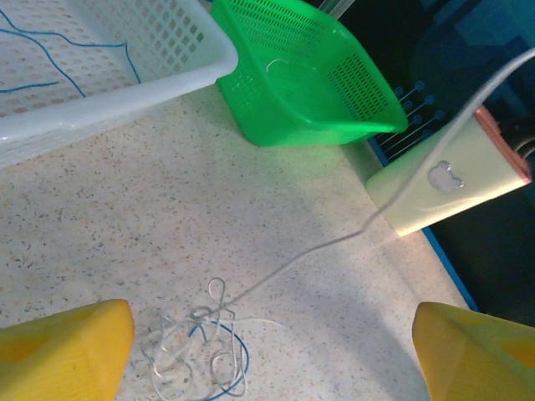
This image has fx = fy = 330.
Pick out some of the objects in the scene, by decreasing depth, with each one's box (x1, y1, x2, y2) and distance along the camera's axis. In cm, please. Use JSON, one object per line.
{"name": "green plastic basket", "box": [211, 0, 408, 146], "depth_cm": 61.8}
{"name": "white plastic basket", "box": [0, 0, 237, 167], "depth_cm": 33.5}
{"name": "tangled white string", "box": [142, 48, 535, 401], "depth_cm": 26.3}

